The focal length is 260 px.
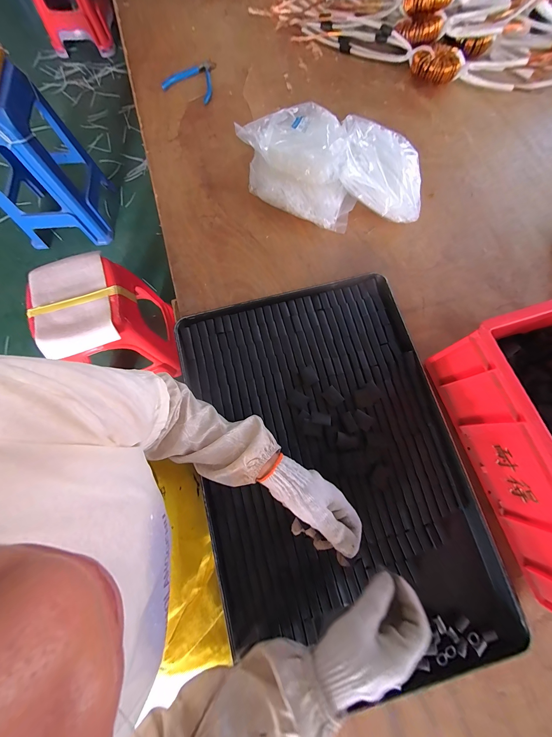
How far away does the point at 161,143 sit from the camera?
62.3 cm

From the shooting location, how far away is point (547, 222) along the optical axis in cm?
57.8

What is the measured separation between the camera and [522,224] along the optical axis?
0.577 metres

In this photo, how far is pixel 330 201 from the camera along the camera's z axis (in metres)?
0.539

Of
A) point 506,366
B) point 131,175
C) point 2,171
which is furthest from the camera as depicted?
point 131,175

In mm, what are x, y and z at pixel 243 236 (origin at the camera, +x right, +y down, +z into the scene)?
(-69, -278, 558)

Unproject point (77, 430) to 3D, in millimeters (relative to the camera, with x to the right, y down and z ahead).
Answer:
(-144, 46, 193)

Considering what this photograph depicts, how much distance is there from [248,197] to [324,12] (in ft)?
2.022

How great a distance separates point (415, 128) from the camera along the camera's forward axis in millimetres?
658

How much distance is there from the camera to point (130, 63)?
2.332 feet

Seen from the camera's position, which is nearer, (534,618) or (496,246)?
(534,618)

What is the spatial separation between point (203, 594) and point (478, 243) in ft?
2.862

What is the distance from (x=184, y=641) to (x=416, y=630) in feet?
1.296

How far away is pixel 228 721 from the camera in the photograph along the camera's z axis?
27.1cm

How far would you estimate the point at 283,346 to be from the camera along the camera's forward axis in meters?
0.473

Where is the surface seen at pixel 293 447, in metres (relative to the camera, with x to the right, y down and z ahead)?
(0.027, 0.125, 0.418)

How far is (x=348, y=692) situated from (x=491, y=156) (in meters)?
1.010

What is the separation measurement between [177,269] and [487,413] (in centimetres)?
59.3

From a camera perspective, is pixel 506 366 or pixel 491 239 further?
pixel 491 239

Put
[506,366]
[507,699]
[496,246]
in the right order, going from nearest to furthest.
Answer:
[506,366]
[507,699]
[496,246]

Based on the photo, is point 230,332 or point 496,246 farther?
point 496,246

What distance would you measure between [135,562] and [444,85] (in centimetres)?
115.7

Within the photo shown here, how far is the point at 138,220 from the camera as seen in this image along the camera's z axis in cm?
155.6
